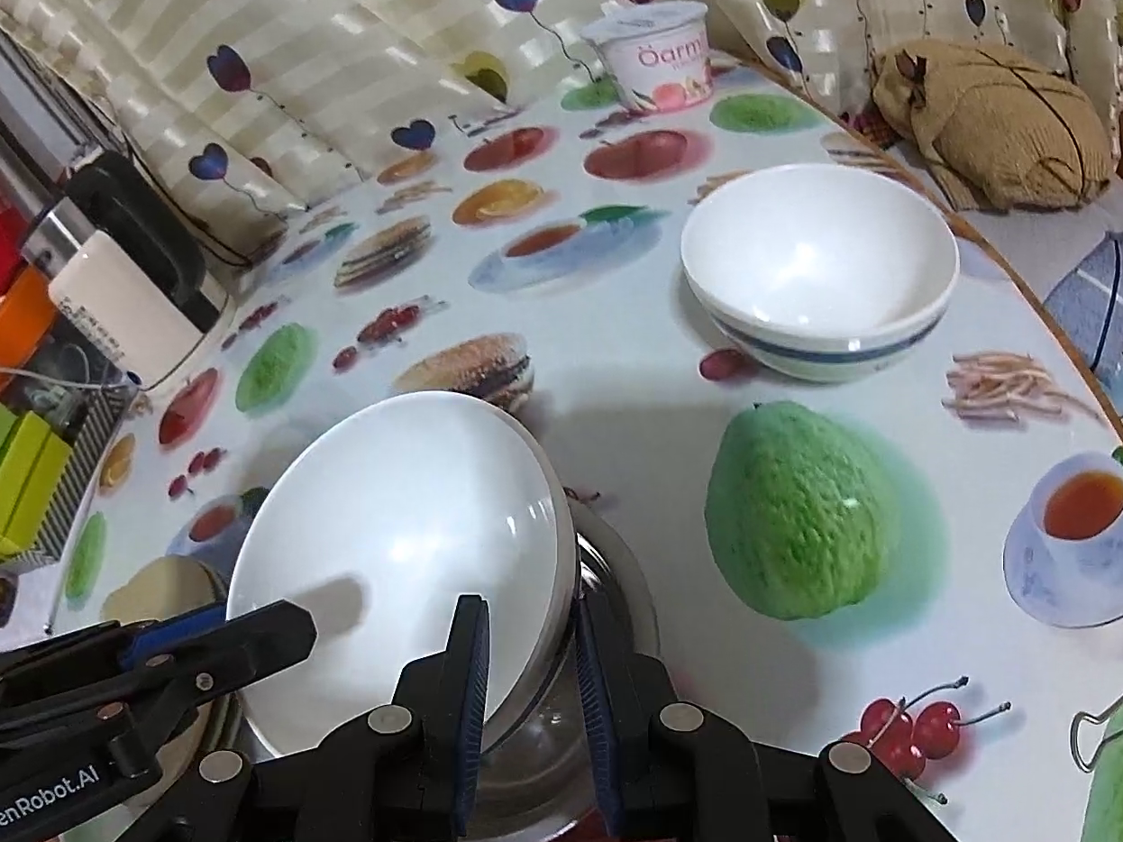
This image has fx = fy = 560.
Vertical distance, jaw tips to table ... 7.0cm
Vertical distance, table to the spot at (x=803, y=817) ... 10.0cm
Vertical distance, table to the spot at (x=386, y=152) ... 2.0cm
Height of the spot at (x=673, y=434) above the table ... 0.0cm
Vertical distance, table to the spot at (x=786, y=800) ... 10.3cm
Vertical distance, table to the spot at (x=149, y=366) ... 3.7cm
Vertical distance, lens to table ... 18.8cm
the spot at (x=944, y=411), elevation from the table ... 0.0cm
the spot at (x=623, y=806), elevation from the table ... 10.9cm
